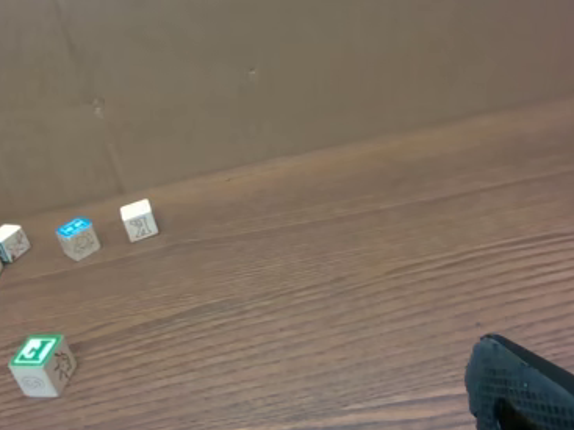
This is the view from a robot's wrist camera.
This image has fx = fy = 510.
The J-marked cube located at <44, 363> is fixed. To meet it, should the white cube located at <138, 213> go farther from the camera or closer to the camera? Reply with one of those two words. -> Closer
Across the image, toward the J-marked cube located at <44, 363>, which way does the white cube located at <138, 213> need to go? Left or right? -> Left
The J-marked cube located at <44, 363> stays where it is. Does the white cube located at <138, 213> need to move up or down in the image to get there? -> Down
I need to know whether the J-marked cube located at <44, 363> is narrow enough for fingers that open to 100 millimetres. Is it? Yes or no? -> Yes
